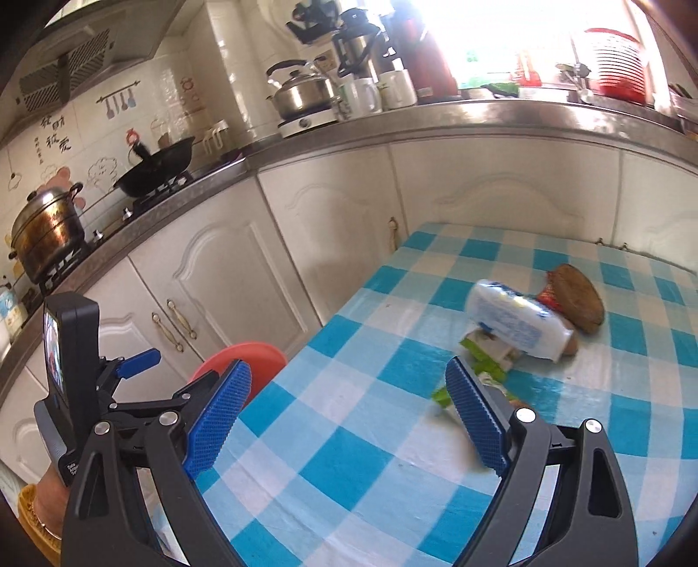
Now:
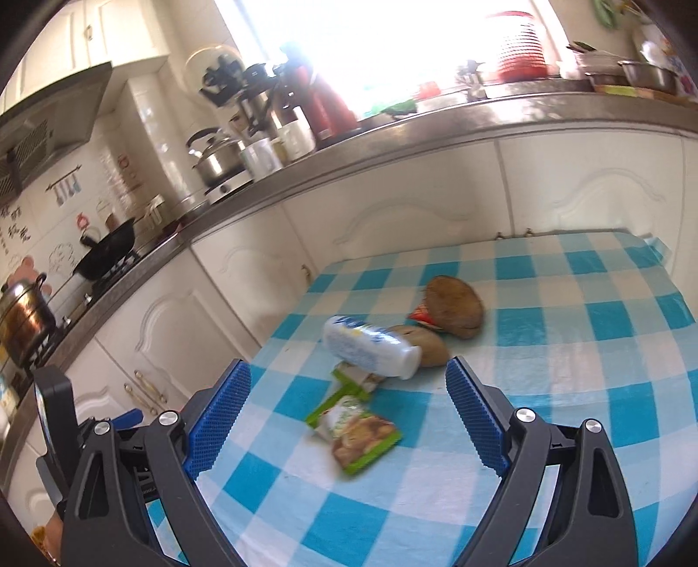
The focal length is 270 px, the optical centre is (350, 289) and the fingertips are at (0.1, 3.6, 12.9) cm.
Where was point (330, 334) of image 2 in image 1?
[484, 298]
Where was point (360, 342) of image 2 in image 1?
[524, 314]
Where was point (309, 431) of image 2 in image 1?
[433, 409]
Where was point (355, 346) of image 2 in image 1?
[517, 317]
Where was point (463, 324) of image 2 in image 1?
[592, 318]
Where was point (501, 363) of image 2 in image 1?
[614, 363]
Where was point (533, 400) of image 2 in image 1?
[639, 404]
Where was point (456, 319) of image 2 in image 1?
[585, 311]
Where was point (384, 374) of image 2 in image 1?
[536, 354]
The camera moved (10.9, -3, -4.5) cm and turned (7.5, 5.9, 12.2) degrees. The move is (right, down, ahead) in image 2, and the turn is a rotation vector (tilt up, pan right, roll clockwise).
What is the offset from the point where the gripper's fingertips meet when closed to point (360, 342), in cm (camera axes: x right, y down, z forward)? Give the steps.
Same point in image 1: (524, 314)
Lens distortion: too large to triangulate
Depth ~ 23.1 cm
Right of the camera = (x - centre x) * depth / focal length = (360 - 350) * 23.1 / 270 = 0.9 cm
Down from the camera = (y - centre y) * depth / focal length = (342 - 289) * 23.1 / 270 = 4.5 cm
From the fingertips = (right, down, depth) - fingertips = (0.9, 4.5, 23.1) - (0.1, 3.6, 12.9) = (0.8, 0.9, 10.2) cm
If I closed now, would that point be between the fingertips? no
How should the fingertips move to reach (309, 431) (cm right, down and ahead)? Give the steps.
Same point in image 1: (433, 409)
Lens distortion: too large to triangulate
Depth ~ 23.9 cm
Right of the camera ~ -4.1 cm
Down from the camera ~ 14.1 cm
From the fingertips = (right, down, depth) - fingertips = (-4.1, 14.1, 23.9) - (0.1, 3.6, 12.9) = (-4.2, 10.5, 11.0) cm
If I closed now, would that point be between the fingertips? no
